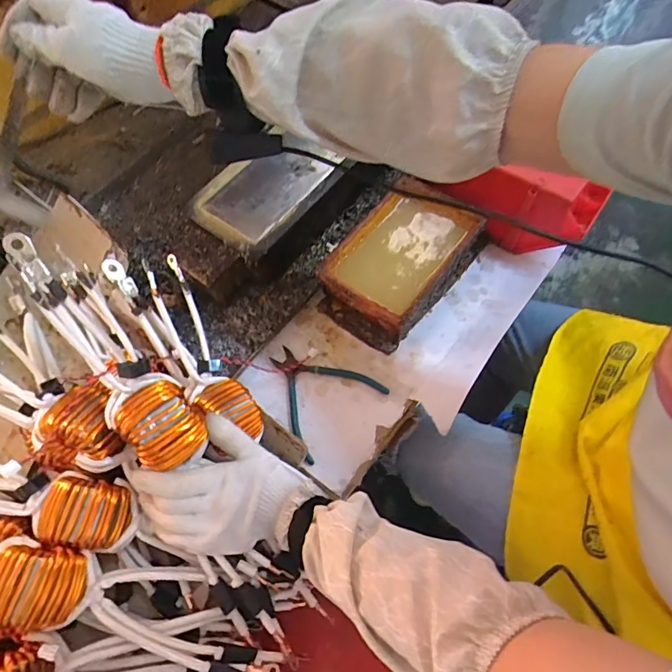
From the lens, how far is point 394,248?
58.7 centimetres

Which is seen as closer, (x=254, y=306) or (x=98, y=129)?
(x=254, y=306)

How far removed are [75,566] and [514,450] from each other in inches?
19.48

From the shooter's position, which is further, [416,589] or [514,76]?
[416,589]

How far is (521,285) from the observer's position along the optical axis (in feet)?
1.935

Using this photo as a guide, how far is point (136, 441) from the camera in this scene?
0.382 meters

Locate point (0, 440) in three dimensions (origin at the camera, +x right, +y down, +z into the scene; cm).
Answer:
(-43.9, 13.6, 56.3)

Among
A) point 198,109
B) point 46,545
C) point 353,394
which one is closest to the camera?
point 198,109

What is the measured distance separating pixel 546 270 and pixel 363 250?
253mm

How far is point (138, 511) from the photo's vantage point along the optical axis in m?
0.441

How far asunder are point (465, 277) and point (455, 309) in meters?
0.055

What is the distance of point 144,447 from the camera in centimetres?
38.4

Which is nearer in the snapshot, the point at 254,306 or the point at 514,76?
the point at 514,76

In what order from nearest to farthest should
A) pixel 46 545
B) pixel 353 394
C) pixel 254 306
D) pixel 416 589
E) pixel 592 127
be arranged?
1. pixel 592 127
2. pixel 416 589
3. pixel 46 545
4. pixel 353 394
5. pixel 254 306

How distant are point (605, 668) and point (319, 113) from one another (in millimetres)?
393

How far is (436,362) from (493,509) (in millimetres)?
184

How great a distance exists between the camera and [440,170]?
1.061 ft

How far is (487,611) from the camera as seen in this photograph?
26.5 cm

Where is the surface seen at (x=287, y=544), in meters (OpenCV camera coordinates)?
(-0.047, 0.203, 0.419)

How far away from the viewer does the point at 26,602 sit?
0.374 metres

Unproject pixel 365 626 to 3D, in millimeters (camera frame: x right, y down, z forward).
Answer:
(23, 222, 329)

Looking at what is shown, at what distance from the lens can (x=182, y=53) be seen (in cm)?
32.8

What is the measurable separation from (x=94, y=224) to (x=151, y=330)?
21.1 cm
